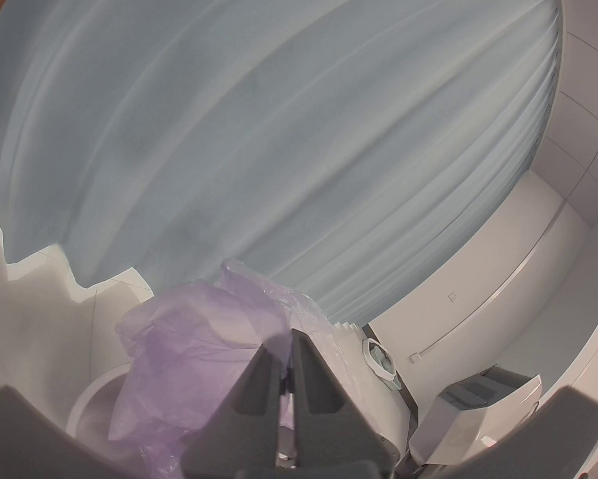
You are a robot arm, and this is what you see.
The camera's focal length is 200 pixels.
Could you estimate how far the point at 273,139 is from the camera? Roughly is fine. Estimated at 33 cm.
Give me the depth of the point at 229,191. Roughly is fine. Somewhere near 35 cm.
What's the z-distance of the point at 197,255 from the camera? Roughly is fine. 39 cm from the camera.
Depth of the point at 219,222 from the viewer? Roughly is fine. Looks like 37 cm.
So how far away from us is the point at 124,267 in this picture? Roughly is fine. 38 cm from the camera.
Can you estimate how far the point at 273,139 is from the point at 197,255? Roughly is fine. About 27 cm.
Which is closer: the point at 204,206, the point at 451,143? The point at 204,206, by the look of it.
